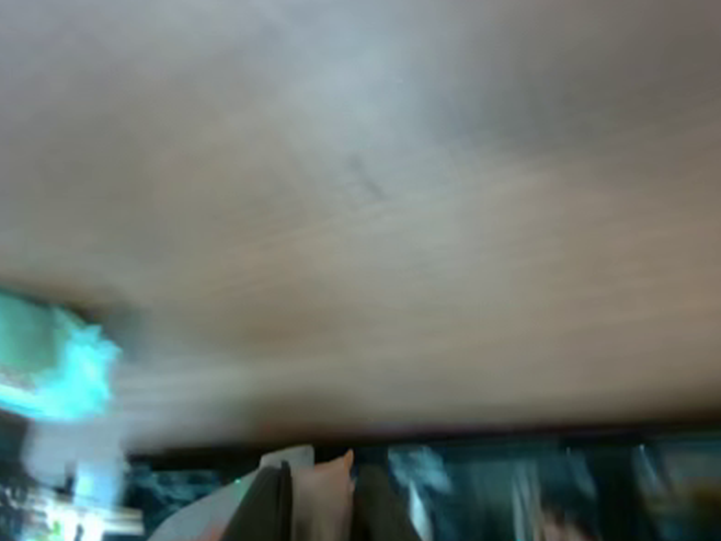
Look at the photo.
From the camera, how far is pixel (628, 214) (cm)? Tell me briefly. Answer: The depth is 17.0 centimetres.
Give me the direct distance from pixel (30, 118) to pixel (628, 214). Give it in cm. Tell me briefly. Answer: My estimate is 16.4 centimetres.
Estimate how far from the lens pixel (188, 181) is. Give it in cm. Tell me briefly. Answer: Roughly 16.9 centimetres from the viewpoint.
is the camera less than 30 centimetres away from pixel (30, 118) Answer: Yes
